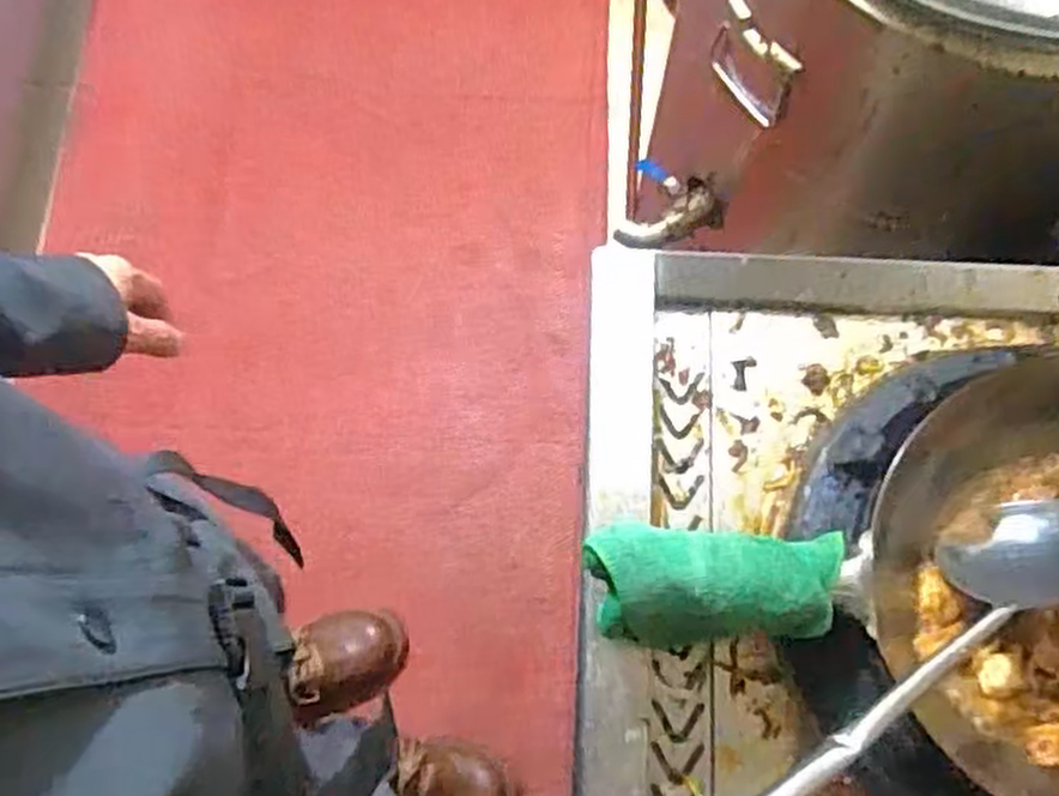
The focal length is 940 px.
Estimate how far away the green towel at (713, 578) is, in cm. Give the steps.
Edges: (583, 563), (840, 575)
True size: about 16.6 cm
Apparent size = sqrt((840 - 583)^2 + (575 - 563)^2) = 257 px
Distance from the camera = focal length * true size / apparent size = 940 * 16.6 / 257 = 60.7 cm
